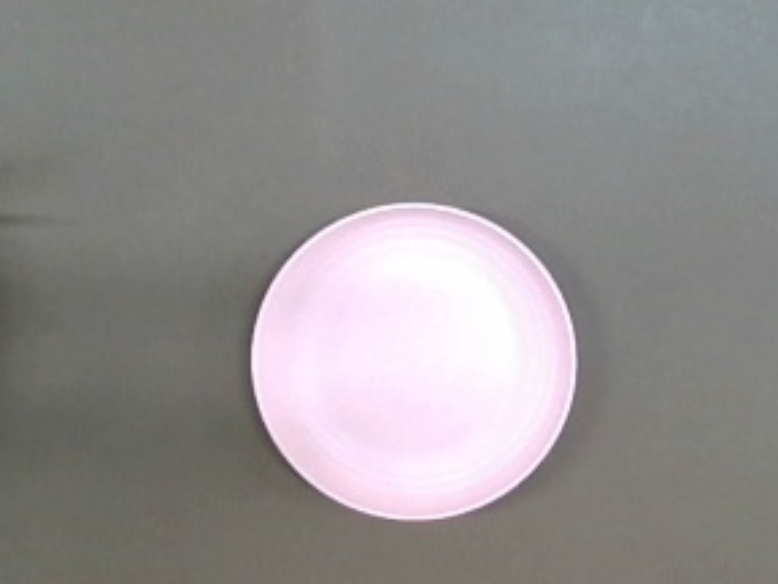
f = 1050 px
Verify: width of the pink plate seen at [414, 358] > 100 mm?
yes
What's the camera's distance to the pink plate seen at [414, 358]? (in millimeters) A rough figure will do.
649 mm from the camera.
